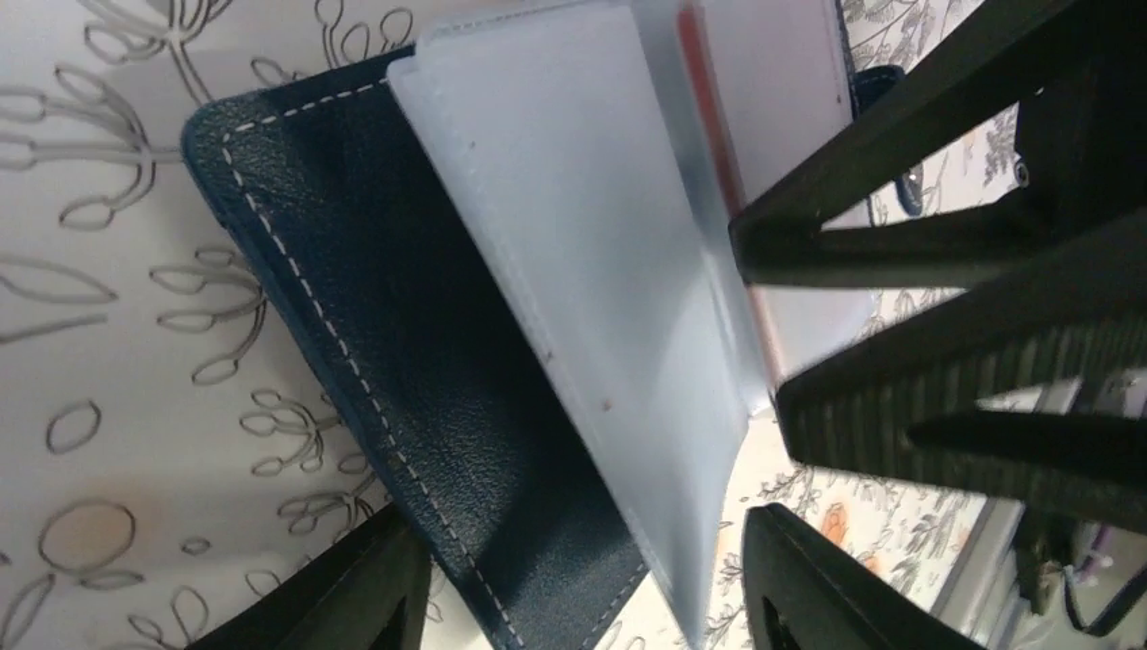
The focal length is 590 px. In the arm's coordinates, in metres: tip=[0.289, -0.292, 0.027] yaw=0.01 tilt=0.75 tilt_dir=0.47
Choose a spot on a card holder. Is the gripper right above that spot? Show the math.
Card holder: pixel (313, 172)
Spot straight below the gripper: (587, 535)
Error right in the picture ≈ -0.036 m
Error up in the picture ≈ 0.056 m
Picture right, in the arm's axes = (cos(yaw), sin(yaw)) = (cos(0.01), sin(0.01)) = (1.000, 0.010)
Picture up, in the arm's axes = (-sin(yaw), cos(yaw)) = (-0.010, 1.000)
Move = error right * picture right + error up * picture up = -0.036 * (1.000, 0.010) + 0.056 * (-0.010, 1.000) = (-0.037, 0.056) m
Target = tip + move = (0.289, -0.292) + (-0.037, 0.056) = (0.252, -0.236) m
Distance to move = sqrt((-0.037)^2 + 0.056^2) = 0.067 m
Lined up (within 0.02 m)? 0.067 >= 0.02, so no
